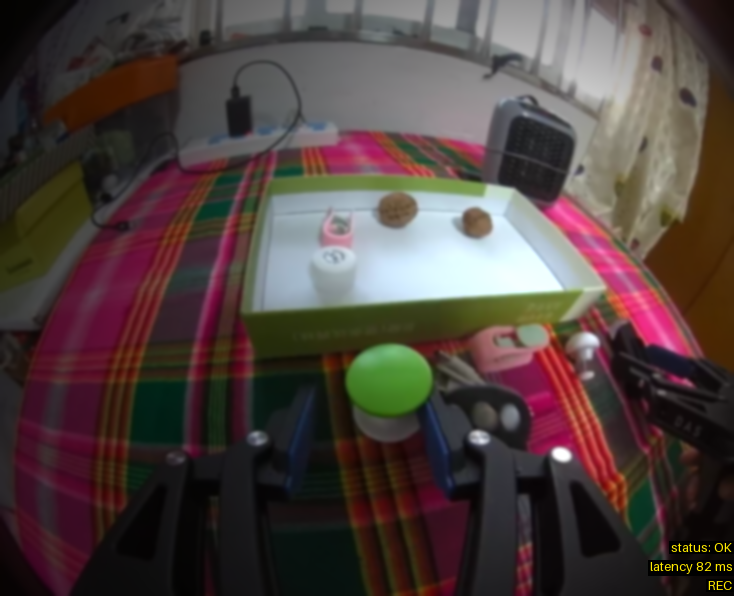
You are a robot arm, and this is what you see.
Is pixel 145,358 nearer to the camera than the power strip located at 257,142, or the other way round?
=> pixel 145,358
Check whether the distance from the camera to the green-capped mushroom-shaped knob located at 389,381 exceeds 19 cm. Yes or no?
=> no
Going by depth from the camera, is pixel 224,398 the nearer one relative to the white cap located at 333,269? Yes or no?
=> yes
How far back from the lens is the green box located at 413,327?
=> approximately 13.8 cm
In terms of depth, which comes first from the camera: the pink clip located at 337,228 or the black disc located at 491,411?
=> the black disc
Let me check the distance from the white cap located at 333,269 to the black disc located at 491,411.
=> approximately 11.0 cm
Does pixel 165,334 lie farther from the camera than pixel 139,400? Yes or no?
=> yes
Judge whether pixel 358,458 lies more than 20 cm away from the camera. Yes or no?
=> no
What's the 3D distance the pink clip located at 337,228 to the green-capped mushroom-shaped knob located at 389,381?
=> approximately 13.3 cm
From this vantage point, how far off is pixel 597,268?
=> approximately 23.7 cm
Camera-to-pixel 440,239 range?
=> approximately 22.1 cm
